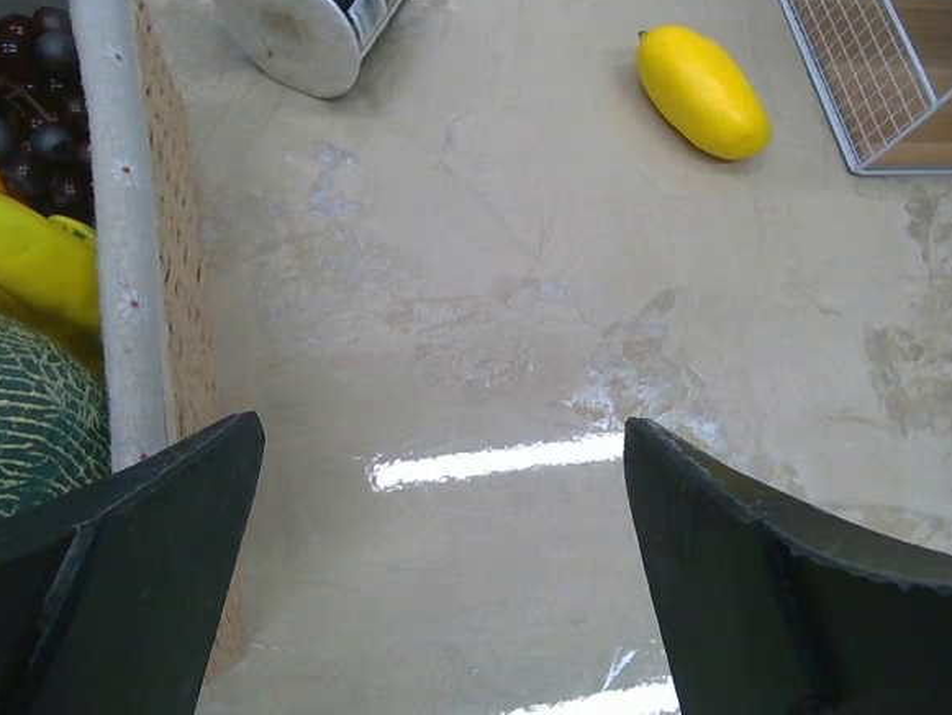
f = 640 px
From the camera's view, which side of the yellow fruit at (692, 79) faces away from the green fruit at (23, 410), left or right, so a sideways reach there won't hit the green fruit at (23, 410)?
Right.
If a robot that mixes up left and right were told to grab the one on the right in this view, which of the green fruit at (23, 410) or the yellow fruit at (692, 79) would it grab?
The green fruit.
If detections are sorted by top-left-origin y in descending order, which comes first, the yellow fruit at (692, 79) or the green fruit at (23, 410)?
The green fruit.
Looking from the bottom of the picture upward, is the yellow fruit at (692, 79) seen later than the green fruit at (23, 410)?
Yes.
